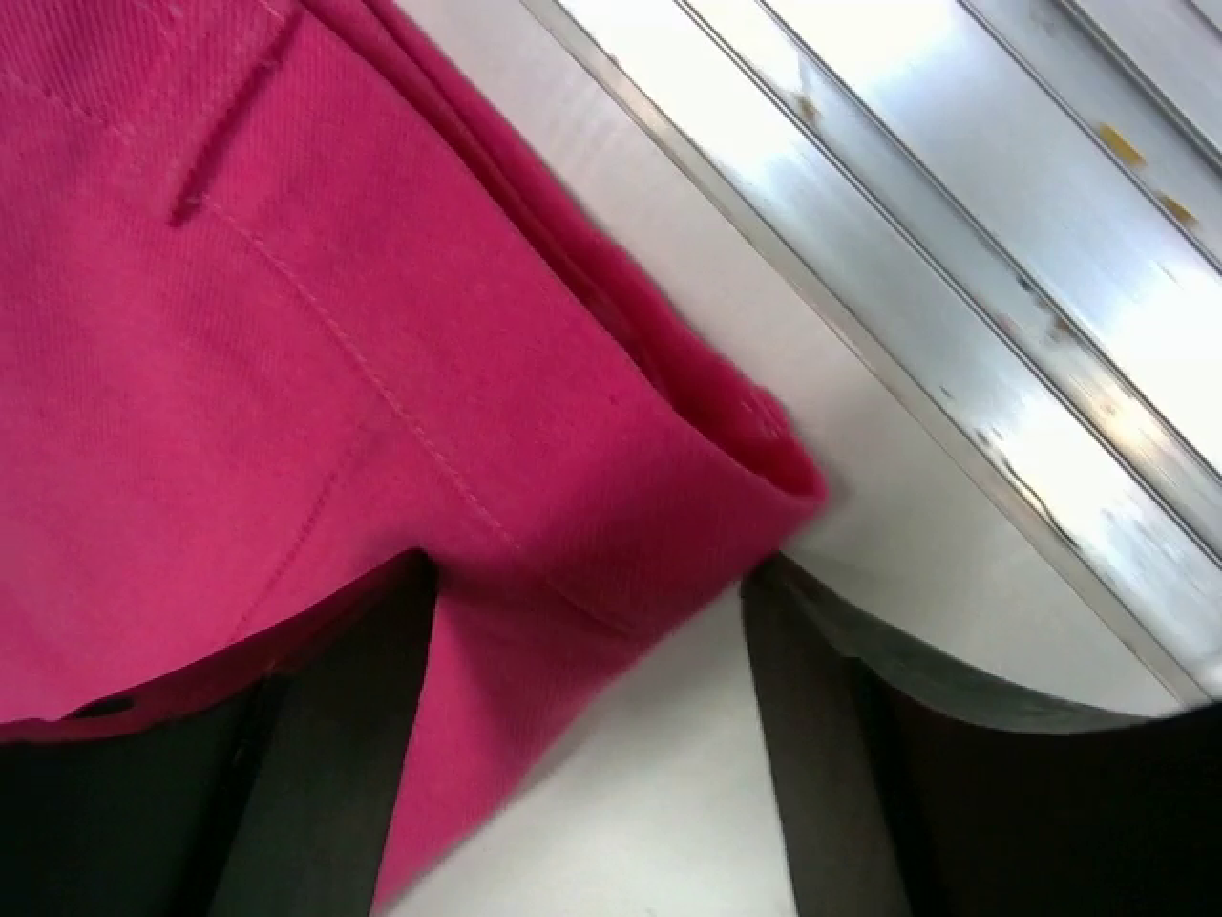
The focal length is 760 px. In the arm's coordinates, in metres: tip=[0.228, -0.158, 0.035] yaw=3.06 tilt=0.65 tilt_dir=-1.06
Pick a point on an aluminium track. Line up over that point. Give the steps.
Aluminium track: at (993, 249)
Where the gripper would land: (588, 561)
Error right in the picture: about 0.065 m
Error up in the picture: about 0.059 m
Picture right, in the arm's axes = (cos(yaw), sin(yaw)) = (cos(3.06), sin(3.06)) = (-0.997, 0.082)
Picture up, in the arm's axes = (-sin(yaw), cos(yaw)) = (-0.082, -0.997)
Move = error right * picture right + error up * picture up = 0.065 * (-0.997, 0.082) + 0.059 * (-0.082, -0.997) = (-0.070, -0.053) m
Goal = tip + move = (0.228, -0.158) + (-0.070, -0.053) = (0.158, -0.211) m
Distance to move = sqrt((-0.070)^2 + (-0.053)^2) = 0.088 m
Lined up already (within 0.02 m)? 0.088 >= 0.02, so no
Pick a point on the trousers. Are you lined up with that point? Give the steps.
Trousers: at (384, 363)
Where the gripper would land: (588, 561)
Error right in the picture: about -0.038 m
Error up in the picture: about 0.038 m
Picture right, in the arm's axes = (cos(yaw), sin(yaw)) = (cos(3.06), sin(3.06)) = (-0.997, 0.082)
Picture up, in the arm's axes = (-sin(yaw), cos(yaw)) = (-0.082, -0.997)
Move = error right * picture right + error up * picture up = -0.038 * (-0.997, 0.082) + 0.038 * (-0.082, -0.997) = (0.035, -0.041) m
Goal = tip + move = (0.228, -0.158) + (0.035, -0.041) = (0.263, -0.199) m
Distance to move = sqrt(0.035^2 + (-0.041)^2) = 0.054 m
Lined up (within 0.02 m)? 0.054 >= 0.02, so no
